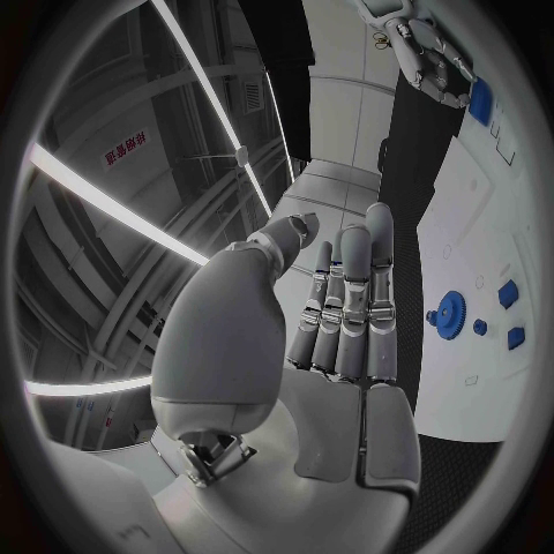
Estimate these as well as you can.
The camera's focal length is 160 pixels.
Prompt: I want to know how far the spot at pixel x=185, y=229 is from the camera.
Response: 79.6 inches

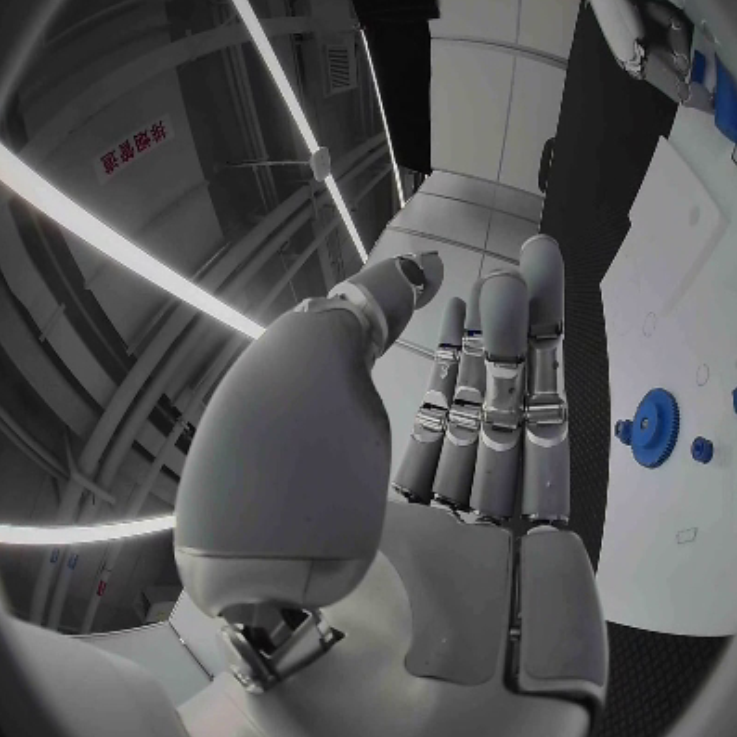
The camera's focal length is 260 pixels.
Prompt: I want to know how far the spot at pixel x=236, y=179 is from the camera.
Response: 83.8 inches

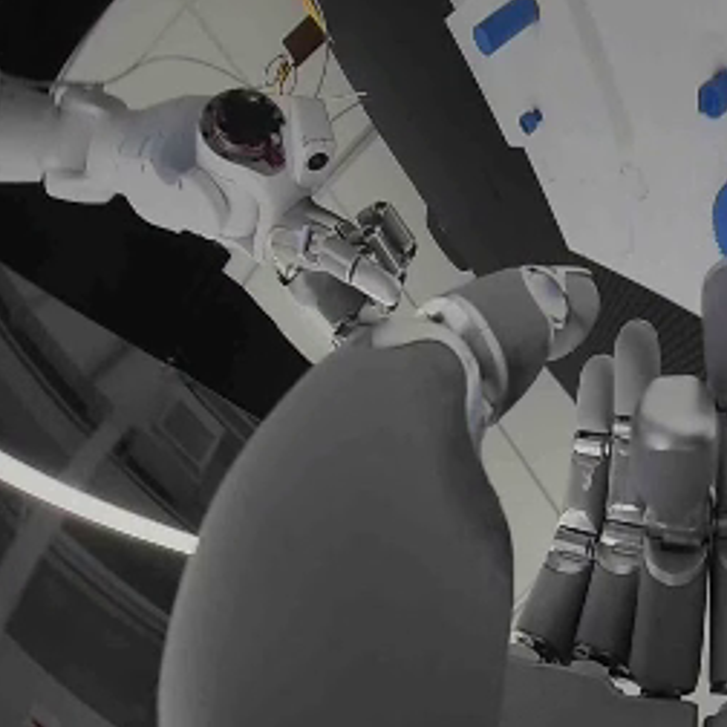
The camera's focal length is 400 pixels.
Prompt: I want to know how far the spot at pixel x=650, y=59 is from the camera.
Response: 5.3 inches

